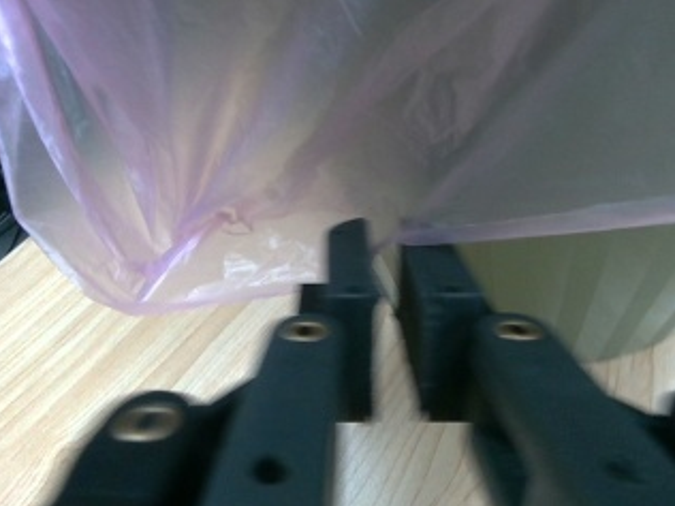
<question>Estimate the extra distance from the camera to pixel [464, 355] compared with pixel [253, 391]. Round it.</question>
<answer>roughly 2 cm</answer>
<question>What's the range from the camera to pixel [447, 235]? Round it.</question>
<answer>roughly 10 cm</answer>
<question>Of pixel [579, 314] and pixel [389, 383], which has the smaller depth?</question>
<answer>pixel [579, 314]</answer>
<question>Of pixel [622, 276] and pixel [259, 323], which has the smaller depth?</question>
<answer>pixel [622, 276]</answer>
